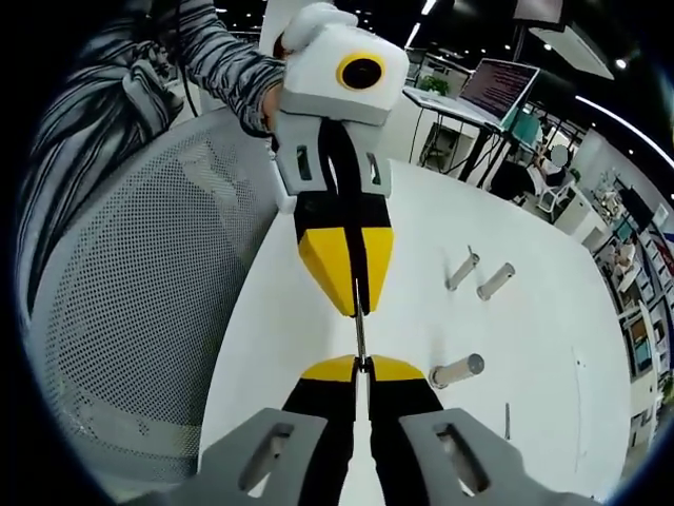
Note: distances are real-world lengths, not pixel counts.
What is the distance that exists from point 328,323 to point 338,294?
0.410ft

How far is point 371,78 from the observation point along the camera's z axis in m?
0.096

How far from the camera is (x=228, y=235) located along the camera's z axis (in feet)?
0.776

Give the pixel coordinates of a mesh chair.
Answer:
(126, 315)

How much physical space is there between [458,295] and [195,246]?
32.1 centimetres

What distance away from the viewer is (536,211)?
7.033 ft

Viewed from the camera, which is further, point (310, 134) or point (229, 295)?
point (229, 295)

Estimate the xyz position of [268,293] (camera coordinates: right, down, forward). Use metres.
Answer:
(-0.089, 0.038, 0.228)

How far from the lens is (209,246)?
208 mm

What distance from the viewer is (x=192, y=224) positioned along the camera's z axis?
183mm

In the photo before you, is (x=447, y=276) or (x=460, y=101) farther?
(x=460, y=101)

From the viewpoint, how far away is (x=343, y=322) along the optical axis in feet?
0.738

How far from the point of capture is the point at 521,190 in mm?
1715

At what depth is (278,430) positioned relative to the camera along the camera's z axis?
1.88 inches

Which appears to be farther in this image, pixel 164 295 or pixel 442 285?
pixel 442 285

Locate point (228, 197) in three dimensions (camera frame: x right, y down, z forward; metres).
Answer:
(-0.145, -0.072, 0.230)

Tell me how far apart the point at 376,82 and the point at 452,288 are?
0.254 m

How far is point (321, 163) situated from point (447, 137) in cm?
257.2
